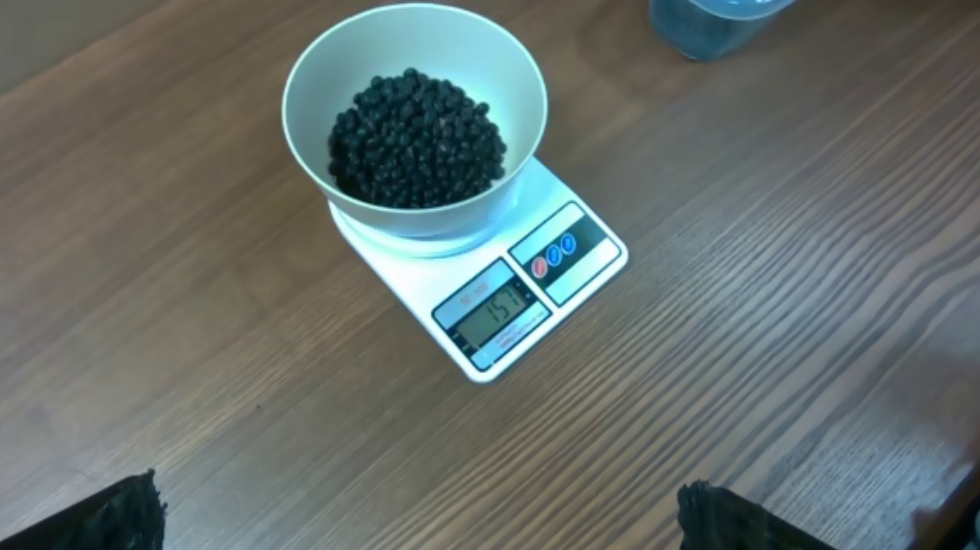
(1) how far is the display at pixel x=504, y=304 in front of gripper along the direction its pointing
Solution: Moving straight along its axis, the tool tip reaches the level of the display at pixel x=504, y=304 after 283 mm.
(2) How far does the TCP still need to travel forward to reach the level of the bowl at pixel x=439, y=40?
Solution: The forward offset of the bowl from the gripper's fingertips along the tool axis is 369 mm.
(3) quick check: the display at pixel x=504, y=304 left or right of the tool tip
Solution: Measured against the claw, the display at pixel x=504, y=304 lies right.
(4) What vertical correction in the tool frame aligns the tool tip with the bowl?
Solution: To bring the jaws onto the bowl vertically in the wrist view, the gripper should travel 71 mm up.
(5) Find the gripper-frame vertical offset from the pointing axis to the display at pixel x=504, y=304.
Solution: For the arm to point straight at the display at pixel x=504, y=304, its up/down shift in the gripper's frame is 95 mm down.
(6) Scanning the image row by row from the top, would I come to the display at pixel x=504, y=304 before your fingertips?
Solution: Yes.
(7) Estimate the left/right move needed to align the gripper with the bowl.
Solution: The off-center distance of the bowl from the gripper centerline is 3 mm to the right.
